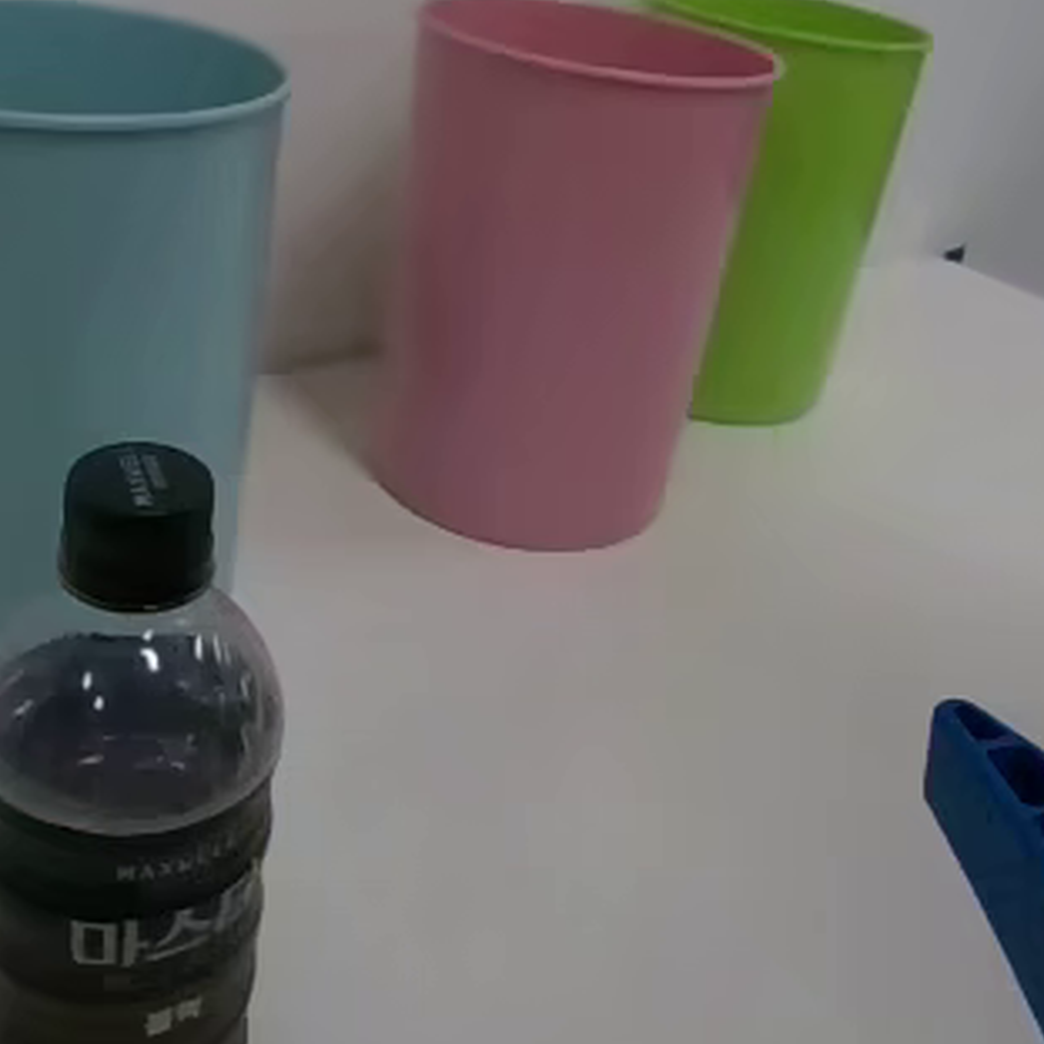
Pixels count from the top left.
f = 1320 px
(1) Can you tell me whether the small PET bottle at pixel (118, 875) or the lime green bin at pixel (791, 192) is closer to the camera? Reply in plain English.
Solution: The nearer one is the small PET bottle.
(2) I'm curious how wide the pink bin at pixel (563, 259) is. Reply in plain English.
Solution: Probably around 143 millimetres.
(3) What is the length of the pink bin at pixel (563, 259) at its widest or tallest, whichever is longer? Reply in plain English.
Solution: It's about 268 millimetres long.
